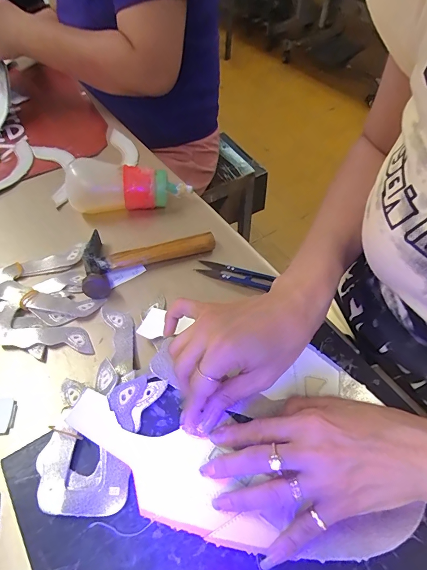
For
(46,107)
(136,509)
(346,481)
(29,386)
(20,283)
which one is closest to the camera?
(346,481)

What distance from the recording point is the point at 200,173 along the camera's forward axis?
0.778m

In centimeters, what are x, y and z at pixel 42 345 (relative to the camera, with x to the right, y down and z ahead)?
(-17.7, 6.2, 34.2)

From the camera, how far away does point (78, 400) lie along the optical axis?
0.280 metres

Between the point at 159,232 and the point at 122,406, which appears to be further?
the point at 159,232

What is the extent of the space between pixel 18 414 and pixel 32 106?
1.960 feet

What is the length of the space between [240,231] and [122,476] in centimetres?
85.9

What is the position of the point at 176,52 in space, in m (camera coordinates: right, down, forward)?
(-0.059, -0.354, 0.567)

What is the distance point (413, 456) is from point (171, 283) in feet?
0.904

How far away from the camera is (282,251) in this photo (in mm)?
1502

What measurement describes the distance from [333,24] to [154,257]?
2.606 metres

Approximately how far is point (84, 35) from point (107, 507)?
0.633 meters

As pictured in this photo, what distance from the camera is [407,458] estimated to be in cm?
21.8

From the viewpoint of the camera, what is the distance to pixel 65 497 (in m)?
0.237

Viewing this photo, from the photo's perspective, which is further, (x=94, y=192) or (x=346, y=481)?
(x=94, y=192)

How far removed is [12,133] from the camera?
0.600m

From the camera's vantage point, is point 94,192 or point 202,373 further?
point 94,192

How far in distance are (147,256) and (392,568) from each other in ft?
1.131

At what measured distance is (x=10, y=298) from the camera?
0.382m

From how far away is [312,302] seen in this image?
27.3 centimetres

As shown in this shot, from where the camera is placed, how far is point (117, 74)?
538 mm

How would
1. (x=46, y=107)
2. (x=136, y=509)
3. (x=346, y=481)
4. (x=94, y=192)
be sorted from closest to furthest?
(x=346, y=481) → (x=136, y=509) → (x=94, y=192) → (x=46, y=107)

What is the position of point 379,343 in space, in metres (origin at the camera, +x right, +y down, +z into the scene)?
(0.145, 0.053, 0.317)
